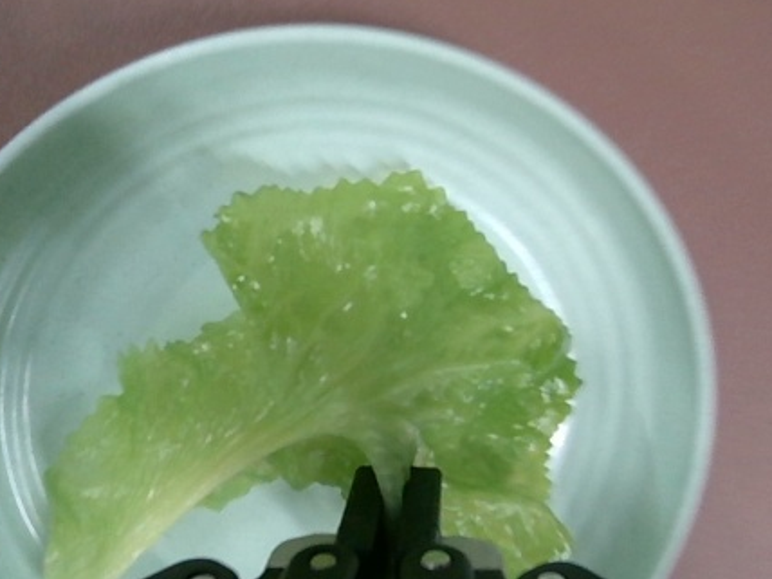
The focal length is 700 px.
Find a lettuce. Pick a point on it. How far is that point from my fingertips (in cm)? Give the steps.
Where the fingertips would meet: pixel (396, 535), depth ≈ 16.4 cm
Lettuce: pixel (385, 345), depth ≈ 16.6 cm
Ahead = object depth - fingertip depth = 16.6 - 16.4 = 0.2 cm
Right of the fingertips ≈ -0.3 cm
Down from the fingertips ≈ -4.5 cm
Straight-line distance = √(ahead² + right² + down²) = √(0.2² + (-0.3)² + (-4.5)²) = 4.5 cm
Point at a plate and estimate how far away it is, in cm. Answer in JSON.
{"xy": [67, 258], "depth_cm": 16.3}
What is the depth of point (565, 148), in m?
0.170
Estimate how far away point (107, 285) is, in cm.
16.7
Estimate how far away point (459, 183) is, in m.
0.179
